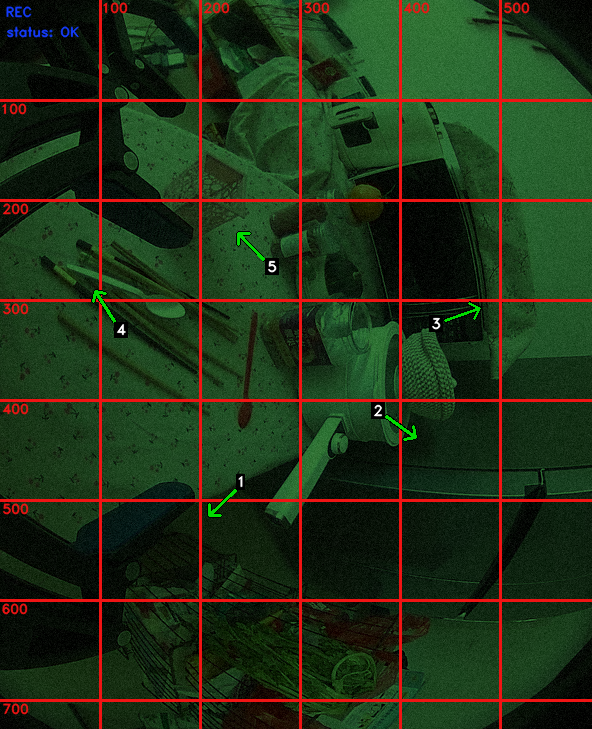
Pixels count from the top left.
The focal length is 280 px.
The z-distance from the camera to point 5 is 43.6 cm.
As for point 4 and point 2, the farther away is point 2.
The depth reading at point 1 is 72.4 cm.
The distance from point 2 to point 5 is 58.8 cm.
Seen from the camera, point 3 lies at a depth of 51.1 cm.
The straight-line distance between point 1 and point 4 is 69.7 cm.
